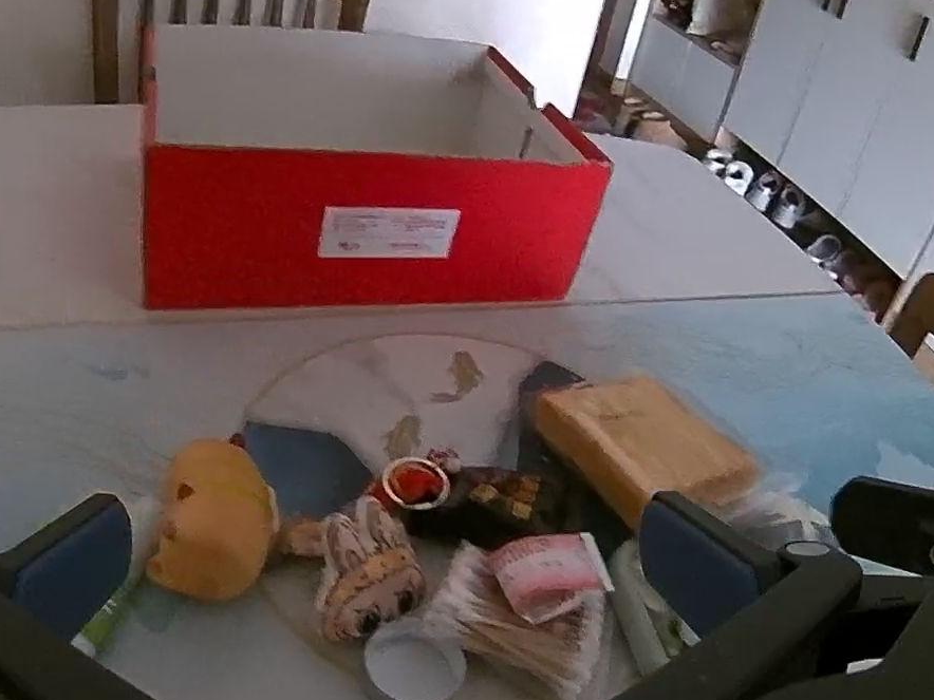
In terms of distance to the camera, between the red box and the yellow plush toy the larger belongs to the red box.
In reality, the yellow plush toy is 4.5 cm wide.
A straight line from the red box at (310, 168) to the yellow plush toy at (216, 496) would be 19.0 cm long.
